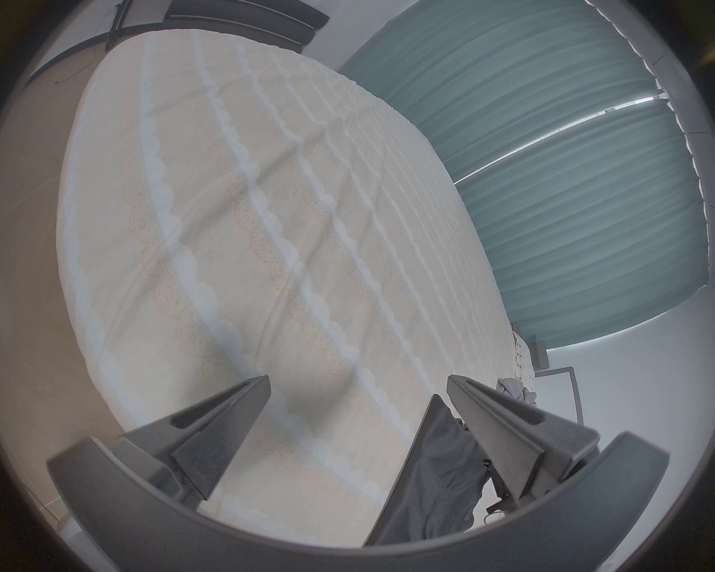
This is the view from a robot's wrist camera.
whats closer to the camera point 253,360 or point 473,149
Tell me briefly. The closer one is point 253,360.
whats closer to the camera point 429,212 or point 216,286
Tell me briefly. The closer one is point 216,286.
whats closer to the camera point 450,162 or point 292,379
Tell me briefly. The closer one is point 292,379.
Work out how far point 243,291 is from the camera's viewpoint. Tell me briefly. It's about 4.9 inches away.
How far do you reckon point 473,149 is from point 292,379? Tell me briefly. About 68.1 inches apart.
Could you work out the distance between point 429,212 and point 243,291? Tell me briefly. Approximately 18.1 inches.
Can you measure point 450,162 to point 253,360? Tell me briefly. The distance is about 67.9 inches.
